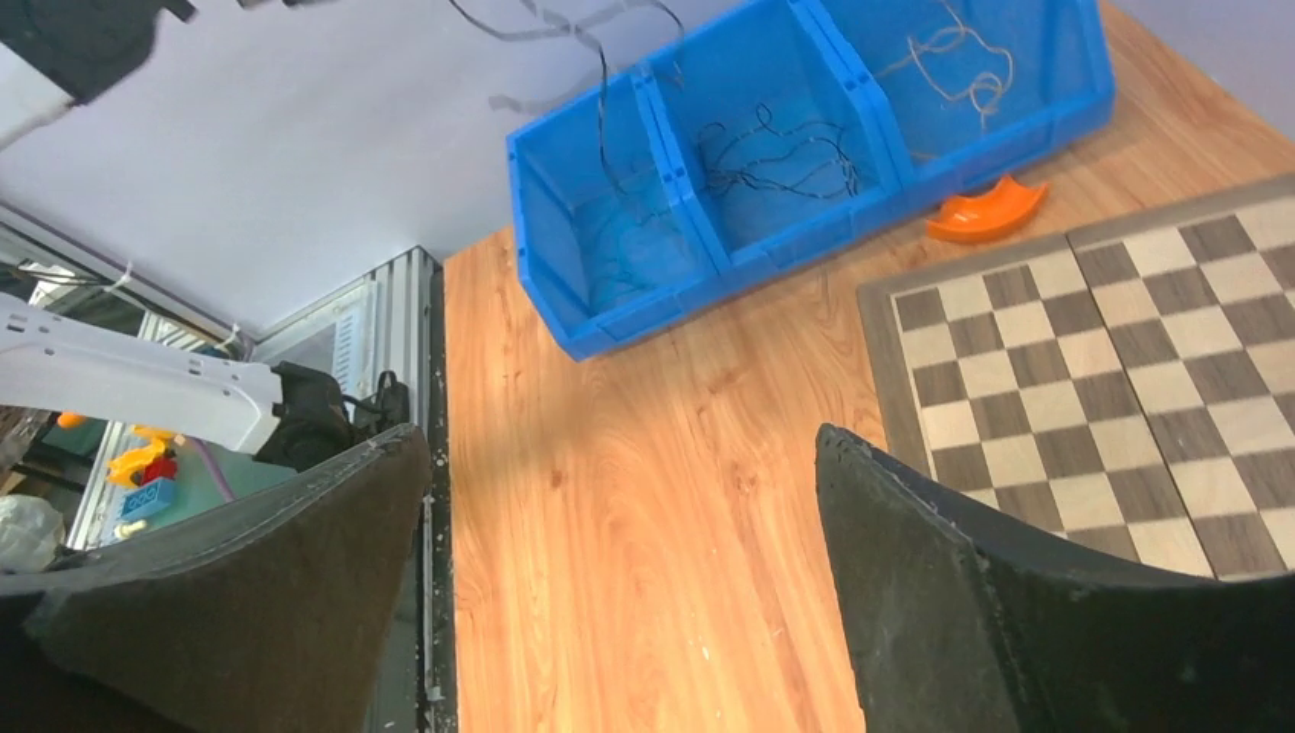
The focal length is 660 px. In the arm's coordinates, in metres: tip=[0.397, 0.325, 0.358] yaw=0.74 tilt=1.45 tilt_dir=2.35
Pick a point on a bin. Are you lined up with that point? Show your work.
Bin: pixel (610, 327)
Spot straight below the gripper: (842, 657)
Gap right in the image ≈ -0.146 m
Gap up in the image ≈ 0.266 m
Image right, in the arm's axes = (cos(yaw), sin(yaw)) = (cos(0.74), sin(0.74)) = (0.738, 0.674)
Image up, in the arm's axes = (-sin(yaw), cos(yaw)) = (-0.674, 0.738)
Move = gap right * image right + gap up * image up = -0.146 * (0.738, 0.674) + 0.266 * (-0.674, 0.738) = (-0.287, 0.098) m
Goal = tip + move = (0.397, 0.325) + (-0.287, 0.098) = (0.110, 0.423) m
Length of the move = sqrt((-0.287)^2 + 0.098^2) = 0.303 m
Lined up (within 0.02 m)? 0.303 >= 0.02, so no
